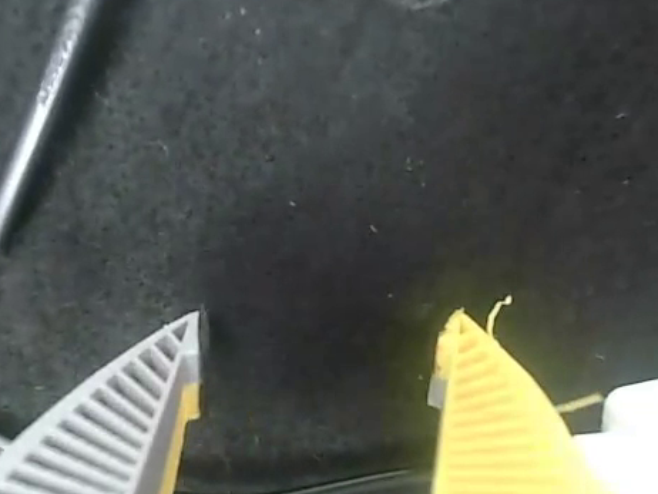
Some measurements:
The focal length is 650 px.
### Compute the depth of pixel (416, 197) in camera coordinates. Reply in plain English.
Estimated at 11.9 centimeters.

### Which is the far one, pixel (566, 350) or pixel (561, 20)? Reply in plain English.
The farther one is pixel (566, 350).

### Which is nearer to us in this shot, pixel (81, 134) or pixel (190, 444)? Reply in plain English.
It looks like pixel (81, 134) is nearer.

